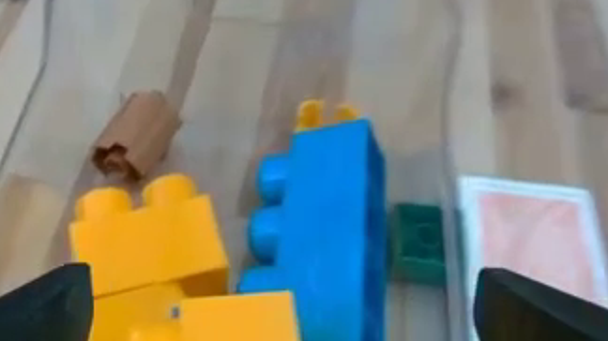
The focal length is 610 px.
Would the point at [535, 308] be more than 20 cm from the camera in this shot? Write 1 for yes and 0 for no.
0
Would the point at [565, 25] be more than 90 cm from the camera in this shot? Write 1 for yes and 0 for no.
0
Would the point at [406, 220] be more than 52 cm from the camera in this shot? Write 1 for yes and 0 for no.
0
